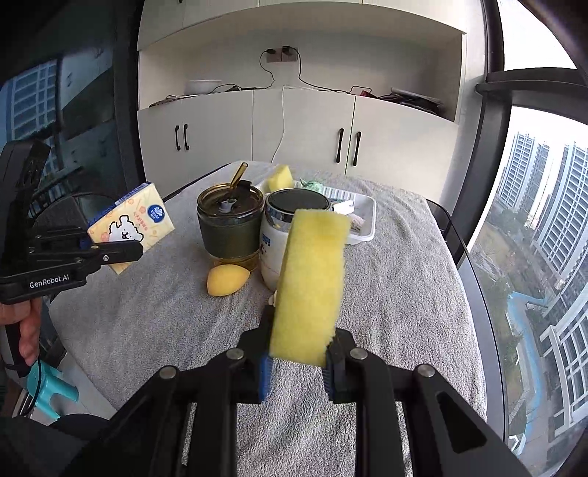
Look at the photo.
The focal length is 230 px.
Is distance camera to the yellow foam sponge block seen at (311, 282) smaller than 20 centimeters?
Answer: yes
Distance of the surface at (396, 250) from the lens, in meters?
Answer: 0.386 meters
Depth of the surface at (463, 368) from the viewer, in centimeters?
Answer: 19.5 centimeters
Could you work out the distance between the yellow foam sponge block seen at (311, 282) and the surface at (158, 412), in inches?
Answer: 2.8 inches
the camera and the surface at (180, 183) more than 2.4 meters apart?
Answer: no
